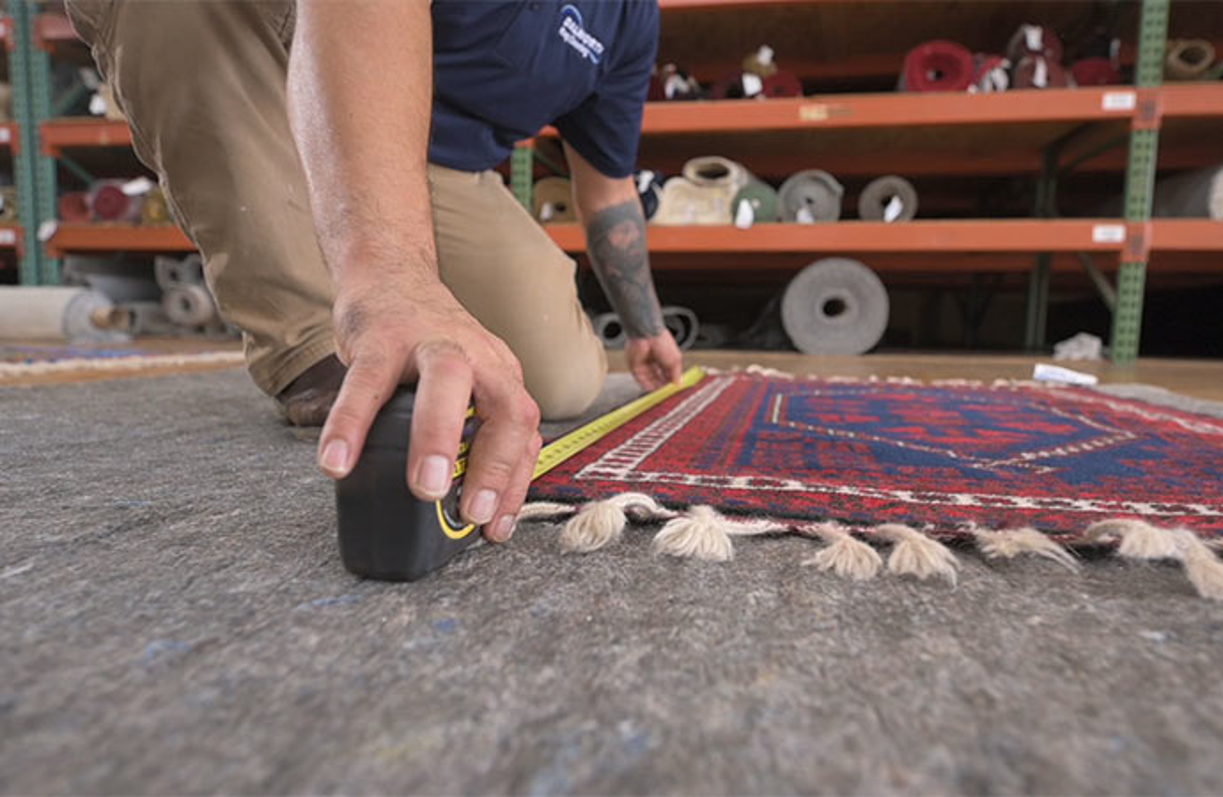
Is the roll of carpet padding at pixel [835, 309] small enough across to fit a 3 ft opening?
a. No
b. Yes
b. Yes
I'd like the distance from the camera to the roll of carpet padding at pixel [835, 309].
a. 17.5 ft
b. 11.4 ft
b. 11.4 ft
